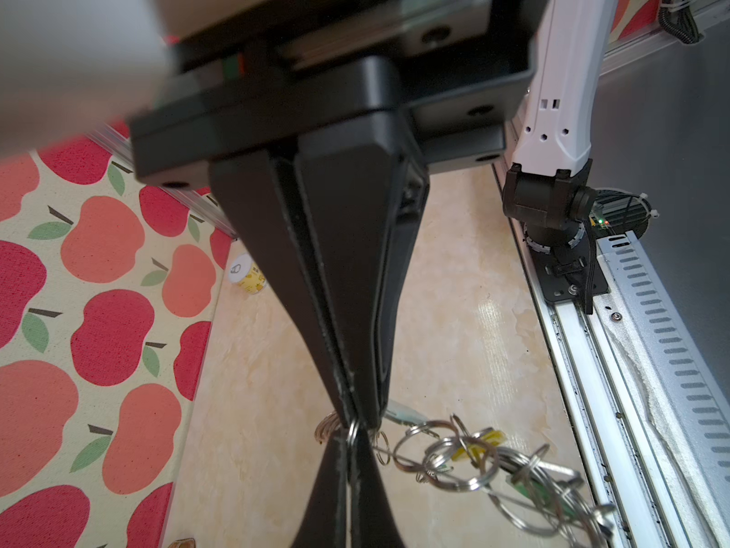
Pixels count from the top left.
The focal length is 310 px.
Which is closer to the camera if you compare the surface at 181,300 and the surface at 375,278? Answer in a sentence.
In the depth comparison of the surface at 181,300 and the surface at 375,278, the closer one is the surface at 375,278.
does the surface at 676,356 sit further than 0.8 meters away from the lens
No
Please tell me the depth of the surface at 46,252 as seen from the camera. Answer in a sentence.
The picture puts the surface at 46,252 at a depth of 0.538 meters.
Distance, the surface at 45,350 to the surface at 263,510? Answer in a sentence.
The surface at 263,510 lies at a distance from the surface at 45,350 of about 0.464 meters.
Find the distance between the surface at 45,350 and the camera. Answer in a sentence.
The surface at 45,350 sits 0.511 meters from the camera.
I want to know how far the surface at 263,510 is from the camera. Answer in a sentence.
Seen from the camera, the surface at 263,510 lies at a depth of 0.498 meters.
Estimate how far from the lens the surface at 303,137 is. Answer in a sentence.
Along the camera's viewing axis, the surface at 303,137 is 0.066 meters out.
Give an estimate of the distance between the surface at 375,278 and the surface at 303,137. Answer in a sentence.
The distance separating the surface at 375,278 and the surface at 303,137 is roughly 0.034 meters.
